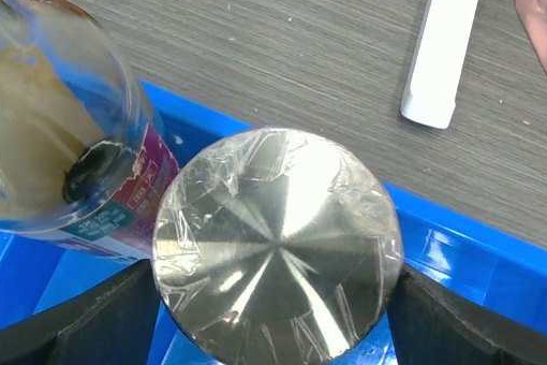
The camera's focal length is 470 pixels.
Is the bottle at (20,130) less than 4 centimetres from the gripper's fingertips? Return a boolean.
false
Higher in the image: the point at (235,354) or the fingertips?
the fingertips
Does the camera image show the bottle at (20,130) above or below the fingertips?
above
